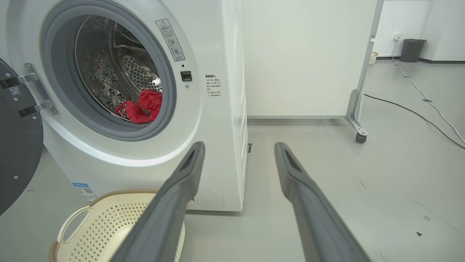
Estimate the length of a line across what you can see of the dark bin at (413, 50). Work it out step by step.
Physical size ≈ 22.5 cm
Edges: (402, 48), (421, 52)
Size in pixels = √((421 - 402)² + (52 - 48)²) = 19 px
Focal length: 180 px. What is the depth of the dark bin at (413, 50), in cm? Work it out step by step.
Distance = focal length · physical size / size in pixels = 180 · 22.5 / 19 = 213.2 cm
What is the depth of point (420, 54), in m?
2.164
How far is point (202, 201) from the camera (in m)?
0.578
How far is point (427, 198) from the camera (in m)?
0.592
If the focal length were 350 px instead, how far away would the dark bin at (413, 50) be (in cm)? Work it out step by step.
Distance = focal length · physical size / size in pixels = 350 · 22.5 / 19 = 414.5 cm
